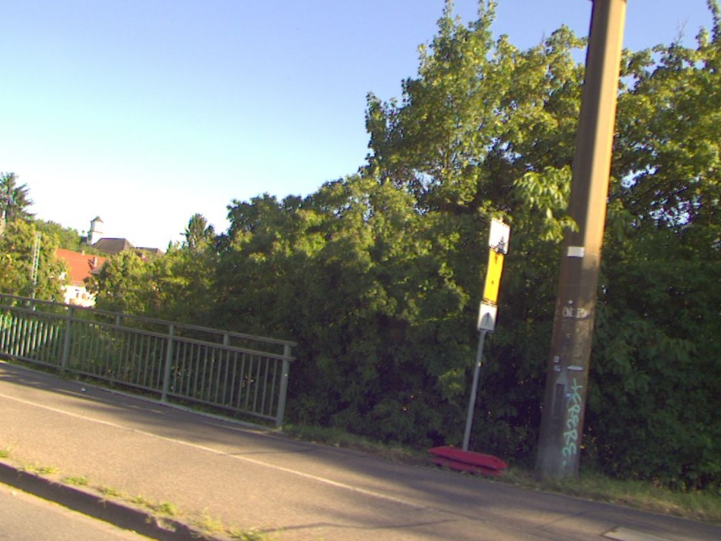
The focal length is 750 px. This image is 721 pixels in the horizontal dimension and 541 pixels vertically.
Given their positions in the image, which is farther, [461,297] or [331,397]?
[331,397]

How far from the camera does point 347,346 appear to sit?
10590 millimetres

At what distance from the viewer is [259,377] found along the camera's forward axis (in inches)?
415

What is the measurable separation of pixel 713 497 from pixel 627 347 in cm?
203

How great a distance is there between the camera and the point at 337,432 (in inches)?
393

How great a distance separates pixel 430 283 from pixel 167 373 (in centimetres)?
428

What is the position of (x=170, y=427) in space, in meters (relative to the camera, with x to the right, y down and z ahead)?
(-2.39, 1.90, 9.33)

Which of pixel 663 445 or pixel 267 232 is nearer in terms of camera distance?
pixel 663 445

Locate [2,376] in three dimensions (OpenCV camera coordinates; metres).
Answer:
(-5.88, 1.66, 12.20)

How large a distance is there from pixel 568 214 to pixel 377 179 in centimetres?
334

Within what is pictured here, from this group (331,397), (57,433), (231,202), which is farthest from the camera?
(231,202)

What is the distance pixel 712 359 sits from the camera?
32.1ft

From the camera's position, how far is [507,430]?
1002cm

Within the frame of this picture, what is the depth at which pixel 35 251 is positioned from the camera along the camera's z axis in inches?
2996

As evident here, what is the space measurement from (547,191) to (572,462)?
3230mm

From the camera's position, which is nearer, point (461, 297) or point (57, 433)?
point (57, 433)

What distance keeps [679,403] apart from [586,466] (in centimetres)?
144

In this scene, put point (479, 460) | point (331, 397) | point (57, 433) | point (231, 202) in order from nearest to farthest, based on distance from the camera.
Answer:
point (57, 433)
point (479, 460)
point (331, 397)
point (231, 202)

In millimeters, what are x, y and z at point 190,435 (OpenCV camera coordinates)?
(-2023, 1888, 8777)

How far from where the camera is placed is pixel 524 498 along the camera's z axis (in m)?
7.63

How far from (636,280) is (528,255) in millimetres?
1534

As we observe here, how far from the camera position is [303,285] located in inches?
456

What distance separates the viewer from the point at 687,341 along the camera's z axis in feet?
33.9
